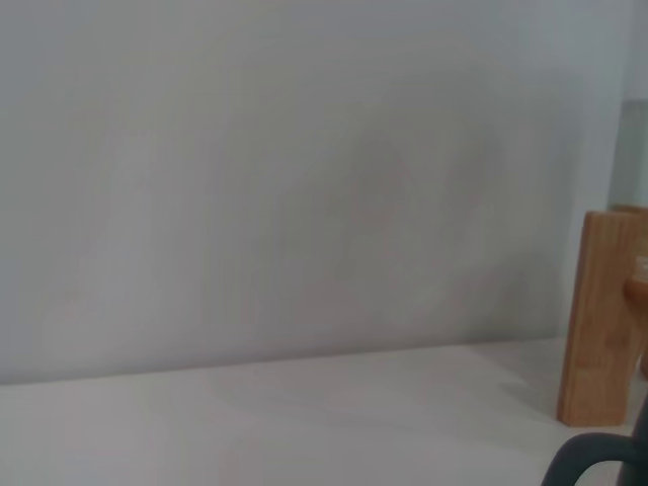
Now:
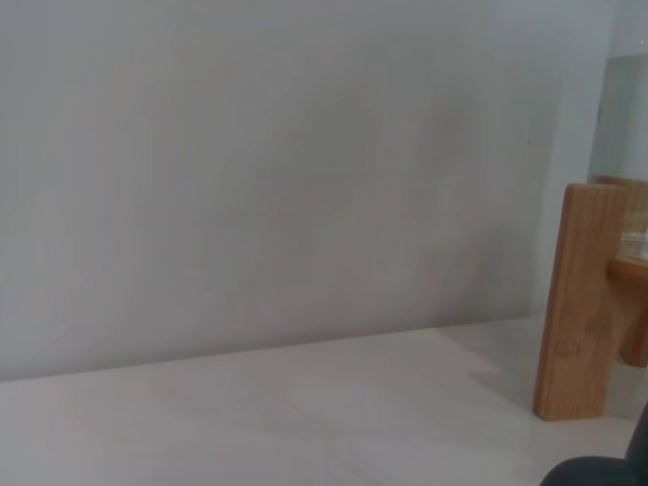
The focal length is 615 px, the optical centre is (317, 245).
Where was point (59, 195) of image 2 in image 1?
[136, 217]
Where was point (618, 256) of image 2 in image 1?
[634, 277]
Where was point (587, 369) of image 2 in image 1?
[607, 380]
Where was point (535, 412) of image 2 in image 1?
[558, 419]
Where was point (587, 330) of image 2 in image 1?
[606, 344]
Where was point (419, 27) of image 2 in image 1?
[452, 70]
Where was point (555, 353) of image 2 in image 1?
[577, 365]
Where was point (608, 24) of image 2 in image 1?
[627, 65]
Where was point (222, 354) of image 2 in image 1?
[271, 362]
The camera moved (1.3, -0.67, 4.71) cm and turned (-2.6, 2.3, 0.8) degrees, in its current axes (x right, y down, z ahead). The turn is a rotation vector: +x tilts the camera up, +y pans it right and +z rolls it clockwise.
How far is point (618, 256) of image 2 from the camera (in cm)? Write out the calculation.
Match in image 1: (634, 277)
Lens distortion: small
Corrected for the turn = (634, 277) rotated by (2.6, -2.3, -0.8) degrees = (603, 245)
Parallax in x = 603 - 618 = -15 px
Pixels from centre = 603 - 317 = 286 px
Depth = (focal length * move right - pixels from centre * move ahead) / parallax = (615 * 1.3 - 286 * 4.71) / (-15) = (799.5 - 1347.06) / (-15) = -547.56 / (-15) = 36.5 cm
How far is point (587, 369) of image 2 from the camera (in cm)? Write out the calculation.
Match in image 1: (607, 380)
Lens distortion: small
Corrected for the turn = (607, 380) rotated by (2.6, -2.3, -0.8) degrees = (577, 345)
Parallax in y = 345 - 369 = -24 px
Pixels from centre = 345 - 245 = 100 px
Depth = (focal length * move down - pixels from centre * move ahead) / parallax = (615 * (-0.67) - 100 * 4.71) / (-24) = (-412.05 - 471) / (-24) = -883.05 / (-24) = 36.8 cm
